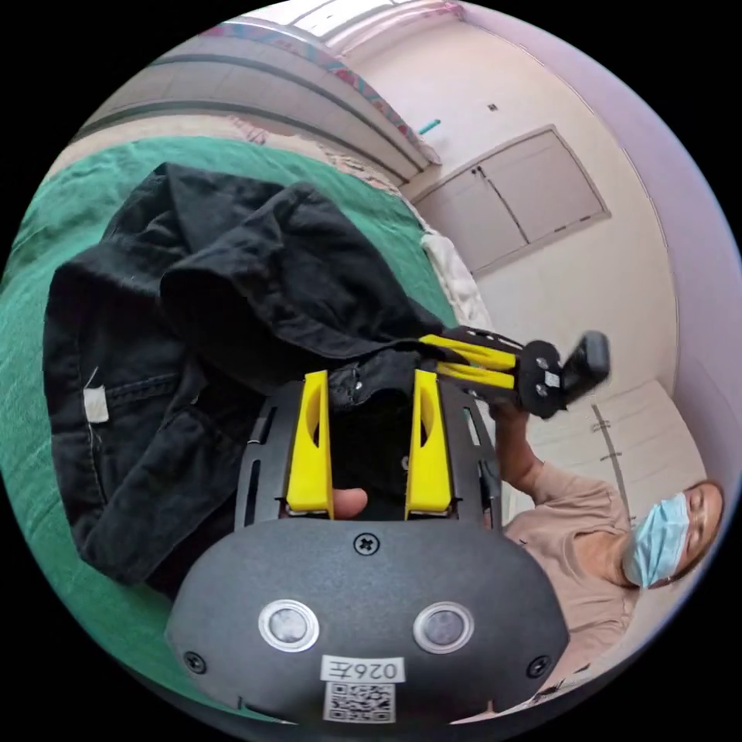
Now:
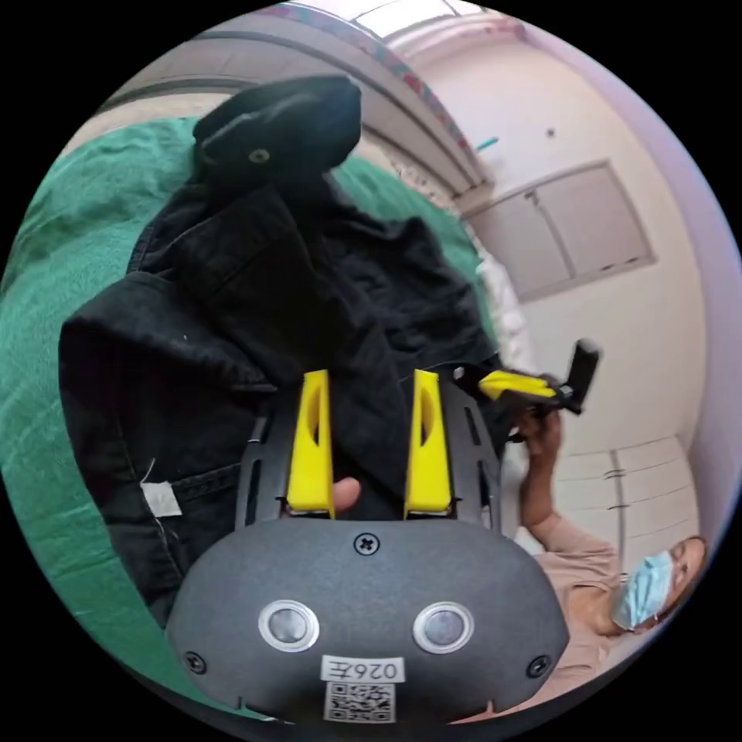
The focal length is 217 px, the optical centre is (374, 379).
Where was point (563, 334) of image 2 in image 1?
[522, 300]
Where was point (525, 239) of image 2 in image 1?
[476, 215]
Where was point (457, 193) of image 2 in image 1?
[405, 180]
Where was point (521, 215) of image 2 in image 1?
[470, 191]
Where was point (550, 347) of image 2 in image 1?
[510, 314]
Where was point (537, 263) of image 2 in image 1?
[491, 237]
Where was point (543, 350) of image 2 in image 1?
[509, 319]
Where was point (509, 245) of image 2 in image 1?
[461, 223]
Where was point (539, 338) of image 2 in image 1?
[503, 309]
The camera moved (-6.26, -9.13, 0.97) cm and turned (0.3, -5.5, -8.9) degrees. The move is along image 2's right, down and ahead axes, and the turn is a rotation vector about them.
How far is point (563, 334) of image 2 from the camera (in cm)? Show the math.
In image 1: (522, 300)
Lens distortion: too large to triangulate
Estimated depth: about 195.5 cm
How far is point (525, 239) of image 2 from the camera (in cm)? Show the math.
In image 1: (476, 215)
Lens distortion: too large to triangulate
Estimated depth: about 179.0 cm
